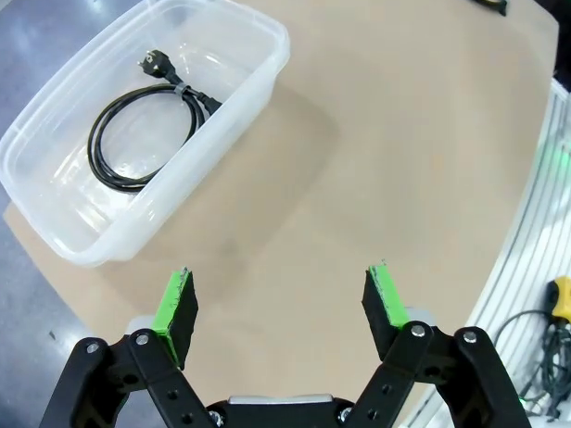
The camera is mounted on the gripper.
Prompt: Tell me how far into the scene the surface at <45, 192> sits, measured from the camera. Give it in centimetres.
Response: About 35.1 centimeters.

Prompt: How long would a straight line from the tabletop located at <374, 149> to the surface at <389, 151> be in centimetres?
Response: About 2.2 centimeters.

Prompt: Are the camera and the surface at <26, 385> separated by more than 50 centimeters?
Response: Yes.

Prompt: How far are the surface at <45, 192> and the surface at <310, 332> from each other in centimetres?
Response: About 36.9 centimeters.

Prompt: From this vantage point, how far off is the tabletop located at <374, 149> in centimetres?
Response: About 42.4 centimeters.

